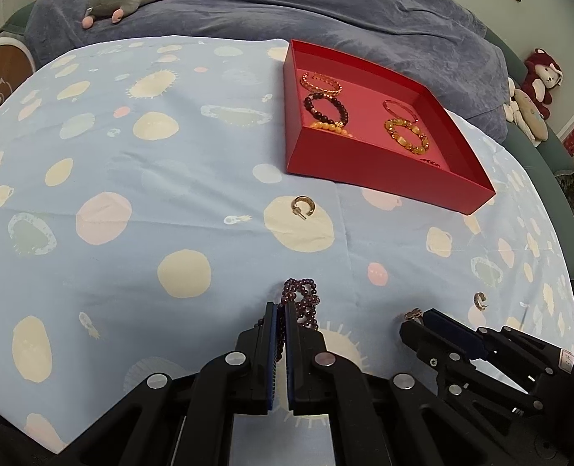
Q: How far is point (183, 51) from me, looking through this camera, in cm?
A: Approx. 30.4 cm.
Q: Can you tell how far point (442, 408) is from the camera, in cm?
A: Approx. 4.9 cm.
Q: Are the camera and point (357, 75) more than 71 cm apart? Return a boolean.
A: False
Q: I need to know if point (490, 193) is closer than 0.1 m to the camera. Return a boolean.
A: False
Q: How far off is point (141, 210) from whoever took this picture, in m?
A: Approx. 0.162 m.
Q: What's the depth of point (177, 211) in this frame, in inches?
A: Approx. 6.7 in.
